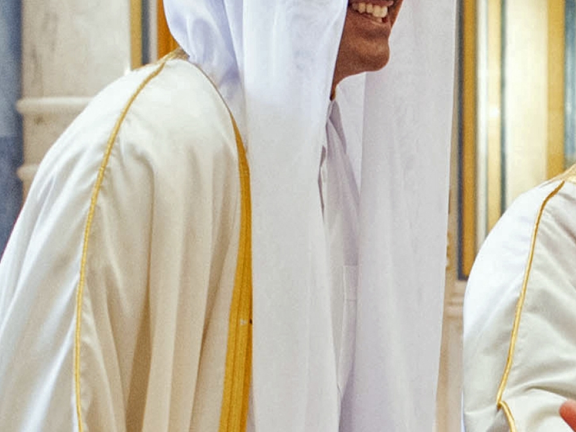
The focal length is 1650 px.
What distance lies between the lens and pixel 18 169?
582 centimetres

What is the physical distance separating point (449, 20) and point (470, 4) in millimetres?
5544

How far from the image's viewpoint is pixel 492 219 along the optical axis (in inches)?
302

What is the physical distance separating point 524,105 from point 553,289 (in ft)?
19.1

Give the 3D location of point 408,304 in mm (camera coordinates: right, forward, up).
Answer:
(154, 2105, -113)

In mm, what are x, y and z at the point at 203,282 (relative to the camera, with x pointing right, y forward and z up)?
(-93, 1813, -72)

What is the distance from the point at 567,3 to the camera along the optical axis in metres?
7.90

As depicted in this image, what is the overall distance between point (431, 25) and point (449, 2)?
2.3 inches

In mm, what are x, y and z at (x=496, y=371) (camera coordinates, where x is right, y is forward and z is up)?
(267, 2112, -200)

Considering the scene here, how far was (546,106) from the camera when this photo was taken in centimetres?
794

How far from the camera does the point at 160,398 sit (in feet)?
5.78

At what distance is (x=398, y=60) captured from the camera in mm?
2220

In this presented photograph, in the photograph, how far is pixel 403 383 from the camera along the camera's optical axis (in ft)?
6.73

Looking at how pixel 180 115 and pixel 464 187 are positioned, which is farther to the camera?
pixel 464 187

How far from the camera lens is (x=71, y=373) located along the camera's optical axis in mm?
1711

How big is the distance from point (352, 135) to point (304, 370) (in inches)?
17.3

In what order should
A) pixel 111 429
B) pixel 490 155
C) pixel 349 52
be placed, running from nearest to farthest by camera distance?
1. pixel 111 429
2. pixel 349 52
3. pixel 490 155

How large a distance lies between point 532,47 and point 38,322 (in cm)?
637

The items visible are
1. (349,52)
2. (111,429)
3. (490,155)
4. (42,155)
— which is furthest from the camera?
(490,155)

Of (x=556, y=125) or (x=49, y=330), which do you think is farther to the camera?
(x=556, y=125)

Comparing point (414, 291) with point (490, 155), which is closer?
point (414, 291)

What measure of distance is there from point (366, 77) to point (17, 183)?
3.82m

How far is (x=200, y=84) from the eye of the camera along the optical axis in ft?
6.30
